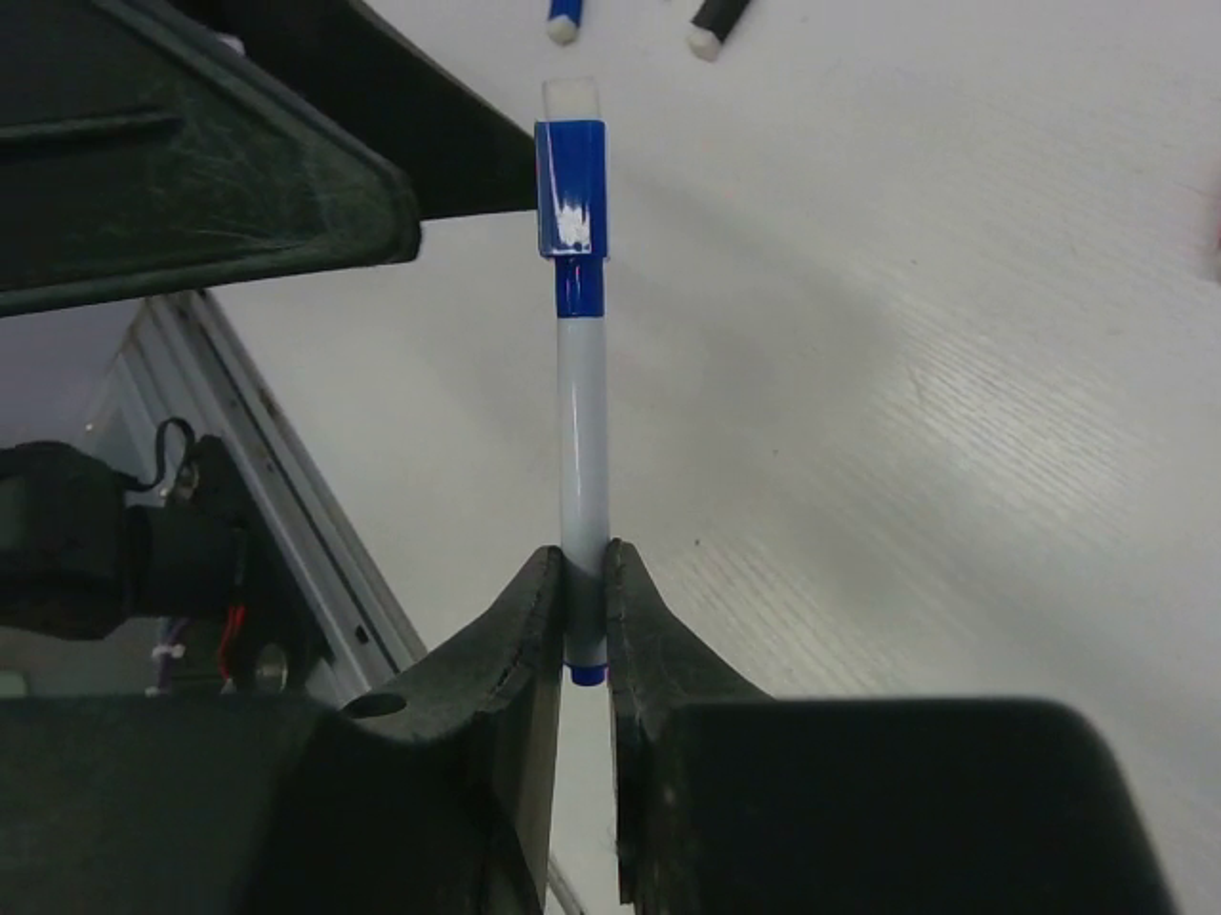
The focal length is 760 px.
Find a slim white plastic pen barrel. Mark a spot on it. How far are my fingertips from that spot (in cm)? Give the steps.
Where the fingertips would meet: pixel (587, 560), depth ≈ 14.9 cm
Slim white plastic pen barrel: pixel (569, 142), depth ≈ 12.5 cm
Ahead = object depth − fingertip depth = 12.5 − 14.9 = -2.4 cm
Right of the fingertips ≈ -0.2 cm
Down from the fingertips ≈ -7.2 cm
Straight-line distance = √(ahead² + right² + down²) = √((-2.4)² + (-0.2)² + (-7.2)²) = 7.6 cm
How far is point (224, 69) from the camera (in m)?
0.101
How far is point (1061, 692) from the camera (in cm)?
20.7
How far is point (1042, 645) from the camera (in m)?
0.212
